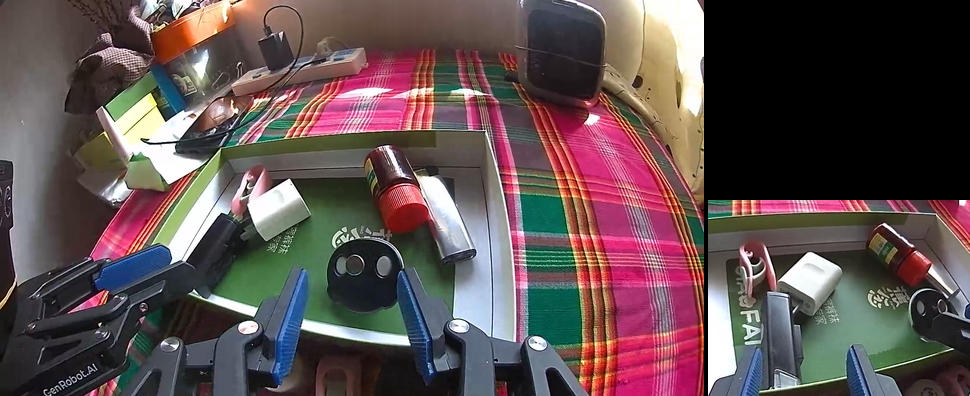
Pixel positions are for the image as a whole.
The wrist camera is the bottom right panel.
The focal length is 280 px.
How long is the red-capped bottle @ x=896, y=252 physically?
Approx. 2.4 inches.
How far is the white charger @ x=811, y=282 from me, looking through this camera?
Approx. 7.8 inches.
